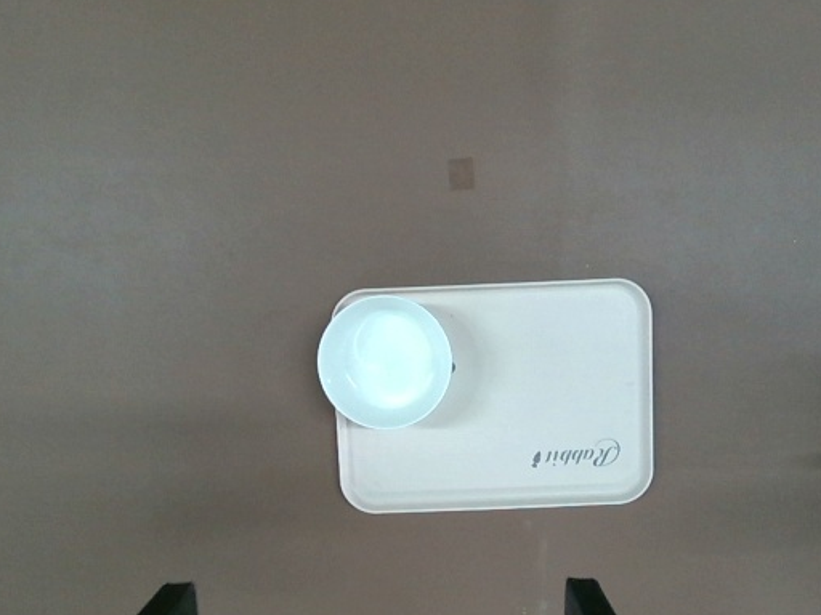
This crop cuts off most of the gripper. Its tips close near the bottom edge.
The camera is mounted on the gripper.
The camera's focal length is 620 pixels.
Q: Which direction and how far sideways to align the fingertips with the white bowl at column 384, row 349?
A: left by 0.027 metres
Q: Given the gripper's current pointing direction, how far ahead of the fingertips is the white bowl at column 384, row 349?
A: approx. 0.424 metres
